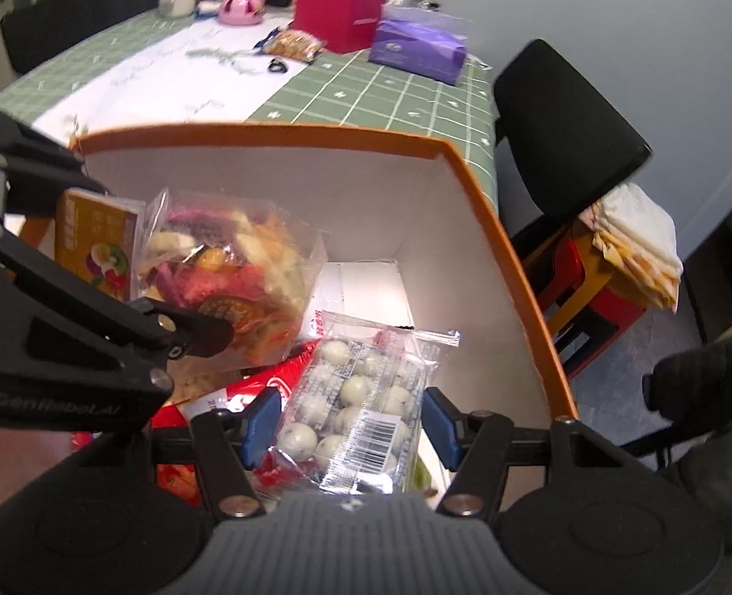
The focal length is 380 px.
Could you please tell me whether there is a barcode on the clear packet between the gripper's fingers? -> Yes, there is.
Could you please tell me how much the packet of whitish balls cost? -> I'm sorry, but the photo doesn't show what it cost.
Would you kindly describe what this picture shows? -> A black robotic gripper with blue fingertips is around a clear packet of whitish balls, above an orange-rimmed box of other packaged items, with a green checked tablecloth and a black chair in the background.
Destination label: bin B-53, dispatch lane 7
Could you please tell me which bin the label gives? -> Bin B-53.
Depth to the orange box at <506, 247>, please. Use cm. -> approximately 16.3 centimeters
